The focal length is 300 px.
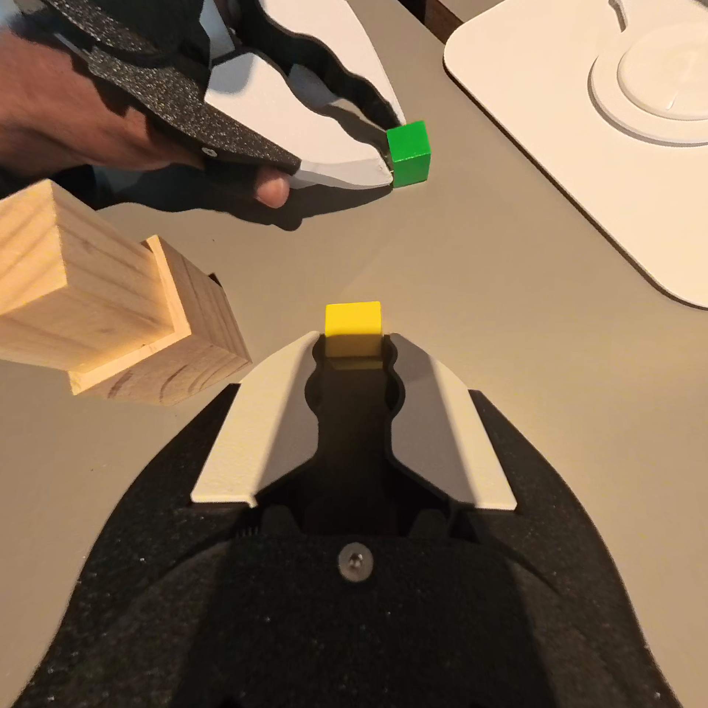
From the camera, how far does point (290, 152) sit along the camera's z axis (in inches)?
5.08

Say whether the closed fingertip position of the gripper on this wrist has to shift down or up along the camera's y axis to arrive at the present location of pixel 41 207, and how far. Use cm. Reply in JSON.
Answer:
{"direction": "up", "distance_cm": 3.1}

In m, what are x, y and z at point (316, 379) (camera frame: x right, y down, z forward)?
(-0.013, 0.009, 0.102)

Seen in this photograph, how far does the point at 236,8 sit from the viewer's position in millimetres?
123

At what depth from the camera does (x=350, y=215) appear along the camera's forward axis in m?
0.17

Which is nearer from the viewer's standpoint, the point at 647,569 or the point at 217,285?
the point at 647,569

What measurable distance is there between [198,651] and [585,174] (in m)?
0.23

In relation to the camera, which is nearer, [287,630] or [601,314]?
[287,630]

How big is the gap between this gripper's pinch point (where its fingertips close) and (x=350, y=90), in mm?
118

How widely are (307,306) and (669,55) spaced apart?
0.763 ft

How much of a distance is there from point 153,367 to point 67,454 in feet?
0.32

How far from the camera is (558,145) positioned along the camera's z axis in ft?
0.53

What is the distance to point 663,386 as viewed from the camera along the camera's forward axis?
0.13 m

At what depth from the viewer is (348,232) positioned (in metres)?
0.17

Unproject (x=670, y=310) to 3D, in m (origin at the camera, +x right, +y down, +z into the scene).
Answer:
(0.147, -0.020, 0.138)

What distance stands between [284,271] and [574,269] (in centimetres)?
15.2

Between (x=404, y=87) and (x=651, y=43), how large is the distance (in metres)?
0.13

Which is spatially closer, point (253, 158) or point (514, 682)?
point (514, 682)

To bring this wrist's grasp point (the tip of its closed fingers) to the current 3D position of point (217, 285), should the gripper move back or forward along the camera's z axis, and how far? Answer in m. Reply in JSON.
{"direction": "forward", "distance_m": 0.024}

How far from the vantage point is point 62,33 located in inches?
3.90

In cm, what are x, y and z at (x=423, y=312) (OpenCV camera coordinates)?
(3.6, -2.2, 15.4)

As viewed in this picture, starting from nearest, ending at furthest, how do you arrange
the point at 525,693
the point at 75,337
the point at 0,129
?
the point at 525,693 → the point at 75,337 → the point at 0,129

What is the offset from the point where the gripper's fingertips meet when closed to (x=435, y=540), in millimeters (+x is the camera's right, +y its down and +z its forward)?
(15, 43, -92)

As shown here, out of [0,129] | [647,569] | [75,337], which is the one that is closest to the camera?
[75,337]

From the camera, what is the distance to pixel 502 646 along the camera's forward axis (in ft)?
0.13

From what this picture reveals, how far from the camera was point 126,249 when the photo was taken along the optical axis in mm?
106

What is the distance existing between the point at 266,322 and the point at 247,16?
0.13 metres
